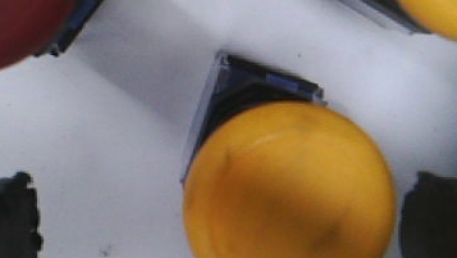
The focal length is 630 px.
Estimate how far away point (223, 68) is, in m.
0.164
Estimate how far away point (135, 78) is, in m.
0.183
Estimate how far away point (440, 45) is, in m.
0.189
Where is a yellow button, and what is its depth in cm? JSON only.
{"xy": [291, 191], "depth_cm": 11.2}
